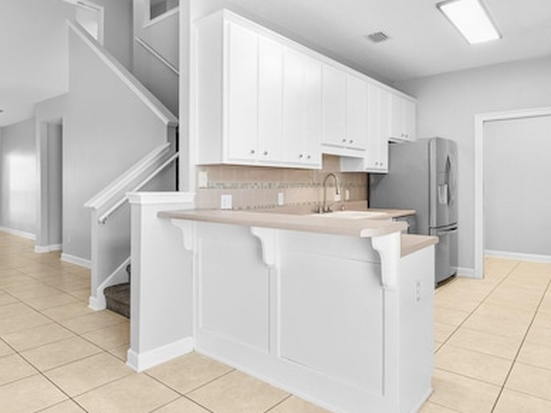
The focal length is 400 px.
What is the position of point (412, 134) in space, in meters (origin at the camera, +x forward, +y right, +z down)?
(5.63, 1.83, -1.00)

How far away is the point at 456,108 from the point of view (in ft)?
18.0

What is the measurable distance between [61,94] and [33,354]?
4.92 meters

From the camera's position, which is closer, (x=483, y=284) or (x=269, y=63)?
(x=269, y=63)

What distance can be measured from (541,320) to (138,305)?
3.42 m

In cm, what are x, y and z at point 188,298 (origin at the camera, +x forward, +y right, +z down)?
(288, -64, 66)

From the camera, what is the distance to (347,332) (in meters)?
2.15

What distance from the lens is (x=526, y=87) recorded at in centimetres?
504

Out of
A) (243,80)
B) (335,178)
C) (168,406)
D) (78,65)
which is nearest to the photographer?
(168,406)

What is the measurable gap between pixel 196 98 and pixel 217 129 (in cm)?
35

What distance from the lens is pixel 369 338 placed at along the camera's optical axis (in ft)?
6.80

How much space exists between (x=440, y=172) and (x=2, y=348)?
472 centimetres

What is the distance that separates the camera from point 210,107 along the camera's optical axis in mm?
2883

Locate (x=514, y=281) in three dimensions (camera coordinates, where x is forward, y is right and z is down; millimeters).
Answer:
(5201, 2868, 898)

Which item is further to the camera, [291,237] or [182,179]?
[182,179]

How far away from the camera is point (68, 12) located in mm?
5940

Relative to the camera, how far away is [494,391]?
8.17 ft

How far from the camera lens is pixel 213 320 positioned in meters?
2.78

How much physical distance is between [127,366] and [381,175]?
3789 millimetres

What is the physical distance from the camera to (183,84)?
9.90 feet

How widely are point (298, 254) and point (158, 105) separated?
3.16 metres

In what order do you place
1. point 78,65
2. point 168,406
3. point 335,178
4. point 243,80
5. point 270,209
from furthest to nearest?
point 78,65
point 335,178
point 270,209
point 243,80
point 168,406

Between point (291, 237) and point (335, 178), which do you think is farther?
point (335, 178)
